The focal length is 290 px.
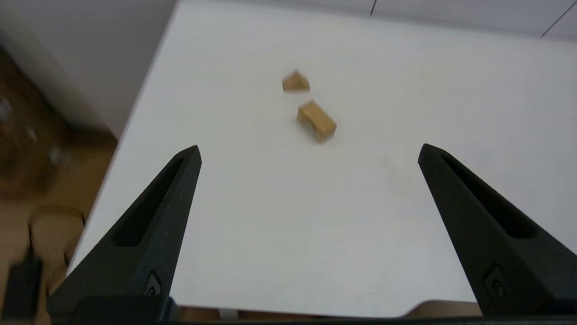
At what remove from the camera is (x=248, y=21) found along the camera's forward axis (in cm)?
57.8

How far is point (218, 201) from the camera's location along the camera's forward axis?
397 millimetres

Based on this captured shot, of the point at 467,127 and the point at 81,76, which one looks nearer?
the point at 467,127

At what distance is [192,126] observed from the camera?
1.469 ft

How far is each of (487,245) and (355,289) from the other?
31.5 cm

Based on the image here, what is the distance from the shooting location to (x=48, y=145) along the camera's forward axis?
3.488ft

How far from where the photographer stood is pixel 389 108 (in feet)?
1.68

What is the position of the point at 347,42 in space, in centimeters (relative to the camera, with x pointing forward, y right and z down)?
(58.3, 10.9, -25.0)

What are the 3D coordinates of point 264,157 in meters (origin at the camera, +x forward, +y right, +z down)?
(0.438, -0.042, -0.014)

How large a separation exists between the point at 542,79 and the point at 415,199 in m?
0.44

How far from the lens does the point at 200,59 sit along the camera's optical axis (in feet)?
1.69

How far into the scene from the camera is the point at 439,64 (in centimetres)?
58.3

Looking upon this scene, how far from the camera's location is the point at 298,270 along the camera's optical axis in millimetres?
367

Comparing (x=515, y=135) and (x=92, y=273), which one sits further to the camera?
(x=515, y=135)

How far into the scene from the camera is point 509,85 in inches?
22.76

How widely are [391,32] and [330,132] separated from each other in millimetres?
320

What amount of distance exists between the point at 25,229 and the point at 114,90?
63.9cm

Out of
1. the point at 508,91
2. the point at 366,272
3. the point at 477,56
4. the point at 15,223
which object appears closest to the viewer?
the point at 366,272

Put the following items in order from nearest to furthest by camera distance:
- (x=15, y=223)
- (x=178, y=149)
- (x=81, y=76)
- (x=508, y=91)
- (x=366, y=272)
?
(x=366, y=272)
(x=178, y=149)
(x=508, y=91)
(x=81, y=76)
(x=15, y=223)

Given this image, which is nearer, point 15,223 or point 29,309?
point 29,309

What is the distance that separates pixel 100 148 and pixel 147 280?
1.40 metres

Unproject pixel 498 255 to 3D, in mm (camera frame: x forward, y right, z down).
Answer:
(75, 53, 23)

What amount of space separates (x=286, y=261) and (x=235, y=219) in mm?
87
